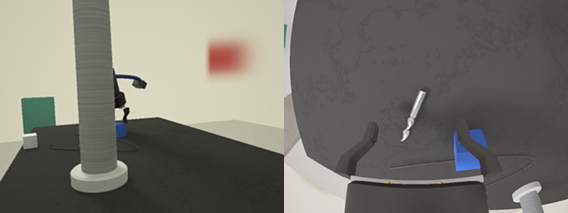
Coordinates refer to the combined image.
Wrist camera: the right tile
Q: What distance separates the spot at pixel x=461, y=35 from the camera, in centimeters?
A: 12.1 cm
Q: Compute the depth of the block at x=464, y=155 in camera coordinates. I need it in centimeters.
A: 15.0 cm
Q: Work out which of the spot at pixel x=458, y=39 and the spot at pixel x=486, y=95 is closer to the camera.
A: The spot at pixel x=458, y=39
